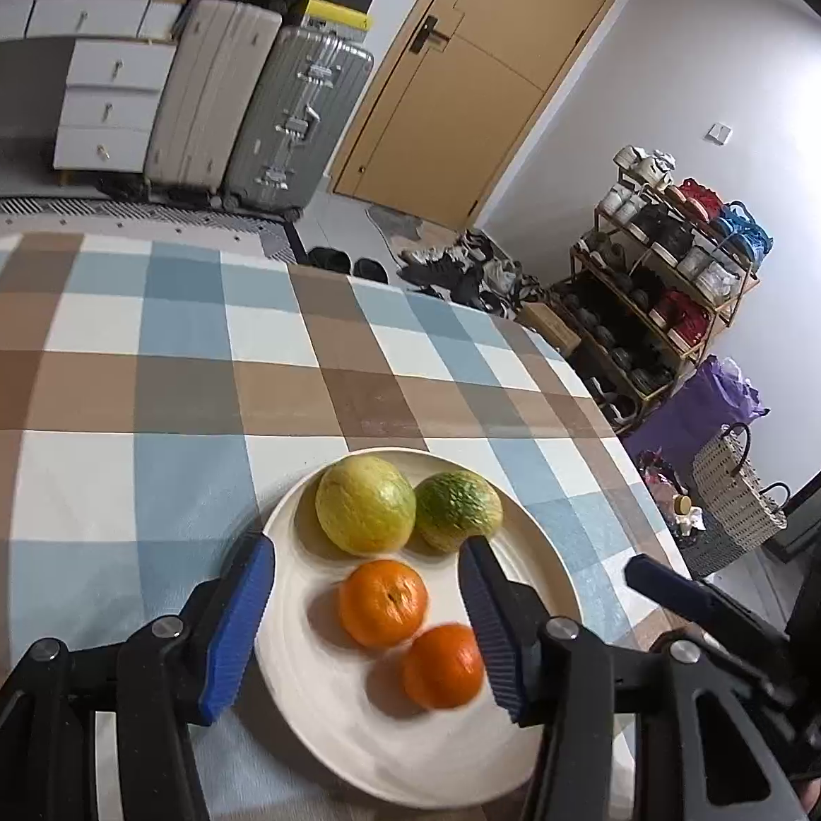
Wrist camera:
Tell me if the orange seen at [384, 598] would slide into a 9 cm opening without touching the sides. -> yes
